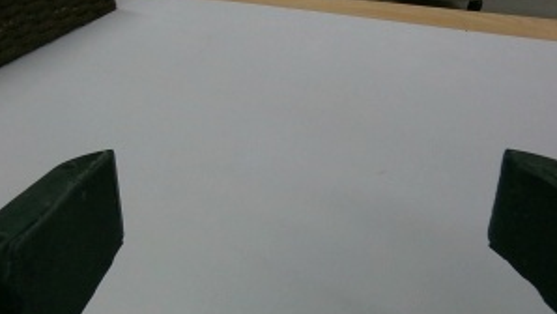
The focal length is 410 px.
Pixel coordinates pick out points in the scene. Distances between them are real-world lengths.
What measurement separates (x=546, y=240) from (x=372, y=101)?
250mm

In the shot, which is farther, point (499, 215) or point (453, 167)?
point (453, 167)

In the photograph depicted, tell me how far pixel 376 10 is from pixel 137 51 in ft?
0.931

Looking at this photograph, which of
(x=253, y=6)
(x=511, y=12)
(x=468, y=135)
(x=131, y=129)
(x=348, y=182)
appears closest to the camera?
(x=348, y=182)

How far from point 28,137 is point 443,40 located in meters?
0.381

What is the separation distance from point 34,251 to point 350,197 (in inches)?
8.17

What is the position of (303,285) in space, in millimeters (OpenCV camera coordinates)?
(13, 66, 212)

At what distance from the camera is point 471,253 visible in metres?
0.217

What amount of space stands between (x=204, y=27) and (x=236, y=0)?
4.54 inches

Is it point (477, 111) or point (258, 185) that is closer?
point (258, 185)

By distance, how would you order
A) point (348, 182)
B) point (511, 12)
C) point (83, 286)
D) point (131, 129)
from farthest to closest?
1. point (511, 12)
2. point (131, 129)
3. point (348, 182)
4. point (83, 286)

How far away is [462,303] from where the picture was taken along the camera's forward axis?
0.197 metres

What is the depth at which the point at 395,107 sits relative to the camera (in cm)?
31.5

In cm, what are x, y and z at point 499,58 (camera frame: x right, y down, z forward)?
(19.1, -8.5, 35.1)

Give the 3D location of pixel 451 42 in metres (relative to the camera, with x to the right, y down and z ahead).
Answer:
(0.162, -0.108, 0.379)

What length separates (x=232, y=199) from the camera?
0.260 m

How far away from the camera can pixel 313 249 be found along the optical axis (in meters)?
0.227

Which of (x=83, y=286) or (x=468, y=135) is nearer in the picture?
(x=83, y=286)

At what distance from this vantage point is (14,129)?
0.340 m

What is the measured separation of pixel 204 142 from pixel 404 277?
0.168 m

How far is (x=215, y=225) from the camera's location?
24.5 cm

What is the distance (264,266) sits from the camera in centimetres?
22.2

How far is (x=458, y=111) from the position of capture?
12.00 inches
